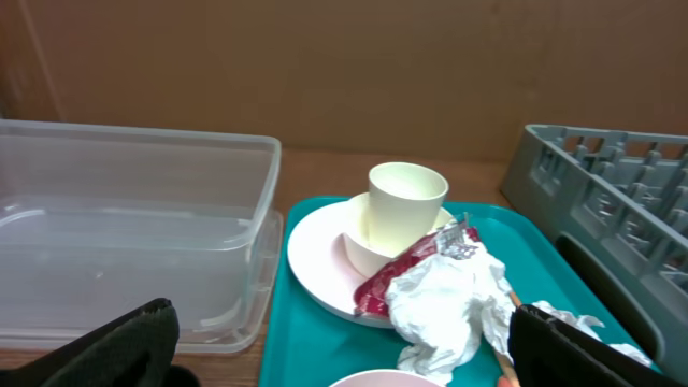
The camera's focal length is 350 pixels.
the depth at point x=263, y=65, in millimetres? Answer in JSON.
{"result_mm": 552}
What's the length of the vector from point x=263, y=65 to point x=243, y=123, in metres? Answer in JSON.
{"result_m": 0.105}
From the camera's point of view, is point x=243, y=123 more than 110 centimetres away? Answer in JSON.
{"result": false}
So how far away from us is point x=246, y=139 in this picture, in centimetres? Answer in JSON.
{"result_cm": 36.4}
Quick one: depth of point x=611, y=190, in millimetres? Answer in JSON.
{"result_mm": 343}
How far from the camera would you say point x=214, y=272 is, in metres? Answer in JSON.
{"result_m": 0.253}
